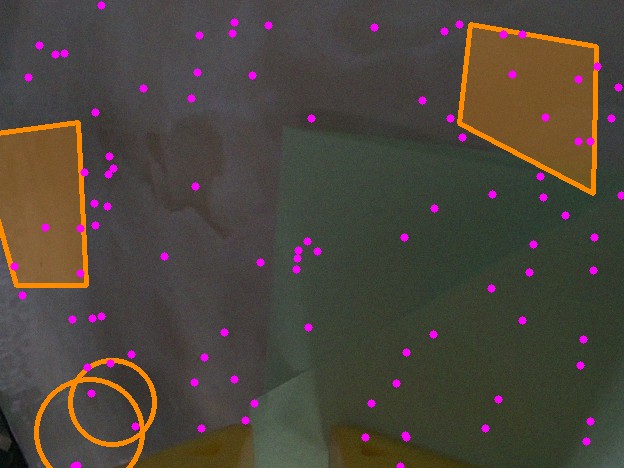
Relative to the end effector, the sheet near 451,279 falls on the right.
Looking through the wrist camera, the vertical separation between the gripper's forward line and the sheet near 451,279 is 4 centimetres up.
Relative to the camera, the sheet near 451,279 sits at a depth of 7 centimetres.
